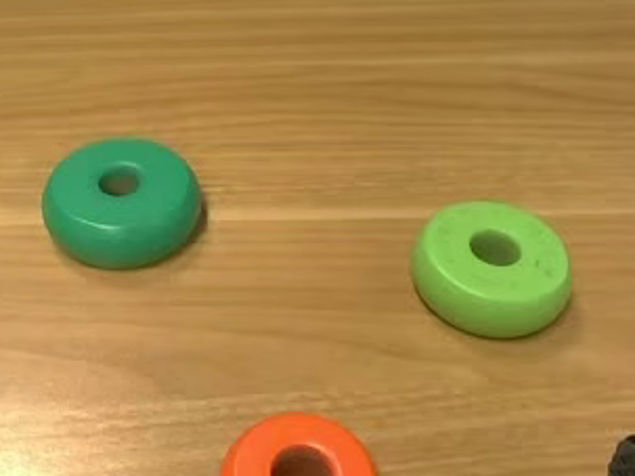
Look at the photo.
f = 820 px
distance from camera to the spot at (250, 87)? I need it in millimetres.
About 375 mm.
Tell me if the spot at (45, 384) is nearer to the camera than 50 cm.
Yes.
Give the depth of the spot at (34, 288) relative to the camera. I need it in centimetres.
The spot at (34, 288) sits about 27.7 cm away.
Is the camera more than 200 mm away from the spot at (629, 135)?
Yes.
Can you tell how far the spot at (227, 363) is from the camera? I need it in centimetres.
Looks like 26.3 cm.
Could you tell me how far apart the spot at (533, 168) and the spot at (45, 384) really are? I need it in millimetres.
It's about 213 mm.
